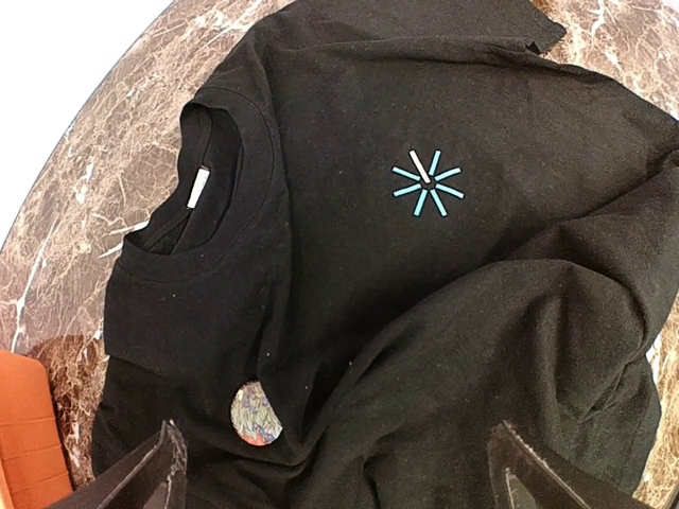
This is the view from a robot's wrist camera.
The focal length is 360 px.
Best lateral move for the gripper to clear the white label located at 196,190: right.
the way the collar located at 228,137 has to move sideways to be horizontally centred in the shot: right.
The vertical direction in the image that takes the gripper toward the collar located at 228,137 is up.
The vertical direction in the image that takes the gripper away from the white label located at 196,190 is down.
